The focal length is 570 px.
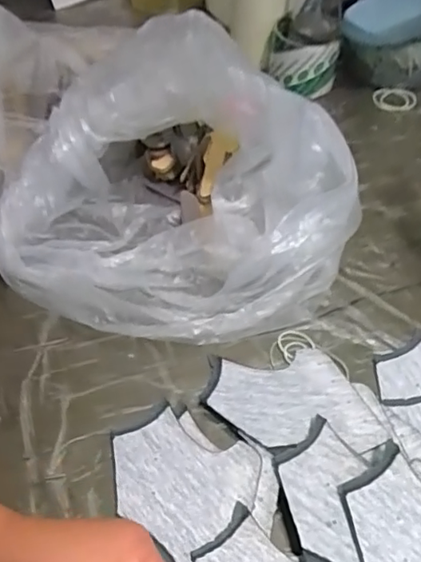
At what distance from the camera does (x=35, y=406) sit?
43.2cm

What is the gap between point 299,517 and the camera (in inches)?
14.13

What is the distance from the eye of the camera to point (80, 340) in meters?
0.478

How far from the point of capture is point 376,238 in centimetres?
58.0

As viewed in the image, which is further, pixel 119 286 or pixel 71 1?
pixel 71 1

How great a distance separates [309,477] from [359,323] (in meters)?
0.169

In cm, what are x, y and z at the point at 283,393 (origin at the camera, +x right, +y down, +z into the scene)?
(5.8, 9.1, 44.4)

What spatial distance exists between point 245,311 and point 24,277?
0.200 m

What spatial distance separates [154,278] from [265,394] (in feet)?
0.495

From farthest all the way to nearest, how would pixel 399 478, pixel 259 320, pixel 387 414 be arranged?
pixel 259 320, pixel 387 414, pixel 399 478

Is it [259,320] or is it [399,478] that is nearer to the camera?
[399,478]

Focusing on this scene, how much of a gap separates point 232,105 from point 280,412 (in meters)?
0.256

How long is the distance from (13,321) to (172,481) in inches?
8.14

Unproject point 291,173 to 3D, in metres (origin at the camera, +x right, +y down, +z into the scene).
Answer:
(0.068, -0.085, 0.521)

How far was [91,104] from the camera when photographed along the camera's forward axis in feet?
1.794

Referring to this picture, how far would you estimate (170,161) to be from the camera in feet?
2.006

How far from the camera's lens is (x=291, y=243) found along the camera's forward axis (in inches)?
19.20

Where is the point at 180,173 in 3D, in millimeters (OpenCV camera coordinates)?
(-32, -101, 611)

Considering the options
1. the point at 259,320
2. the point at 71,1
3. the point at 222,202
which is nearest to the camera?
the point at 259,320

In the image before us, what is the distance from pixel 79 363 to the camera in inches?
18.23

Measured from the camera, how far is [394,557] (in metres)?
0.336

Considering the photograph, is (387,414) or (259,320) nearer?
(387,414)

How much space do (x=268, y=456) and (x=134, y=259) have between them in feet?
0.750
